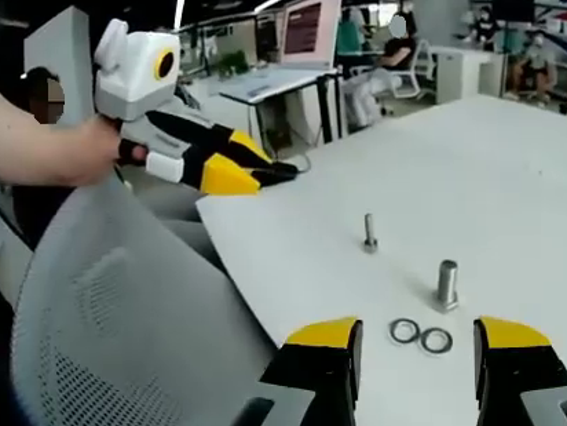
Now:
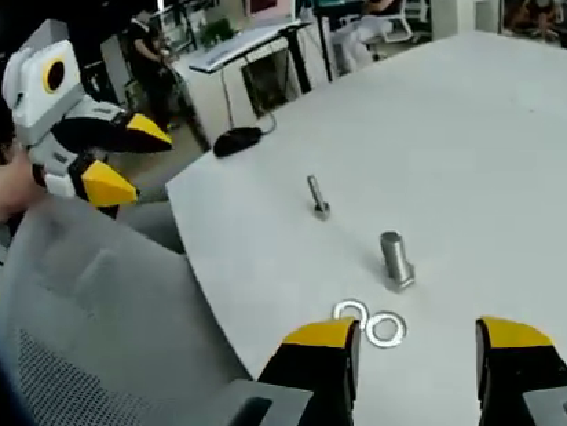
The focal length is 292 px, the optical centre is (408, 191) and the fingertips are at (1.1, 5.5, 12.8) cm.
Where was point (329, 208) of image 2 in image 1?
[377, 244]
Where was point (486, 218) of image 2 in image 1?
[509, 258]
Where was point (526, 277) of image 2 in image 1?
[544, 304]
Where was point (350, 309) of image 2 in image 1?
[403, 326]
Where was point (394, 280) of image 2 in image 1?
[441, 303]
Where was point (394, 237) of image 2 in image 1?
[451, 265]
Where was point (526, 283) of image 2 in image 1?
[544, 308]
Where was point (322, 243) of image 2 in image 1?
[371, 272]
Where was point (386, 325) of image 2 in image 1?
[435, 339]
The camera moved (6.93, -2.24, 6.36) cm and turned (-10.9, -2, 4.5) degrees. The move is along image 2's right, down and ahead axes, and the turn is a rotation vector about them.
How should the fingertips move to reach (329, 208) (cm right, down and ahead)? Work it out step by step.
Same point in image 1: (377, 244)
Lens distortion: small
With the camera's turn undone = (377, 244) rotated by (10.9, 2, -4.5) degrees = (390, 190)
Parallax in x = 390 - 329 = 61 px
Pixels from centre = 390 - 408 = -18 px
Depth = (focal length × move right - pixels from centre × move ahead) / parallax = (292 × 6.93 - (-18) × 6.36) / 61 = (2023.56 - (-114.48)) / 61 = 2138.04 / 61 = 35.0 cm
Right of the camera ≈ -9.7 cm
Down from the camera ≈ 2.1 cm
Offset = (right, down, depth) - fingertips = (-9.7, 2.1, 35.0) - (1.1, 5.5, 12.8) = (-10.8, -3.4, 22.2) cm
Is that point where the fingertips would close? no
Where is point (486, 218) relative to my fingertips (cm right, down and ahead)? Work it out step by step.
Same point in image 1: (509, 258)
Lens distortion: too large to triangulate
Depth ≈ 32.2 cm
Right of the camera ≈ 8.9 cm
Down from the camera ≈ 3.0 cm
Offset = (right, down, depth) - fingertips = (8.9, 3.0, 32.2) - (1.1, 5.5, 12.8) = (7.8, -2.5, 19.4) cm
Is that point where the fingertips would close? no
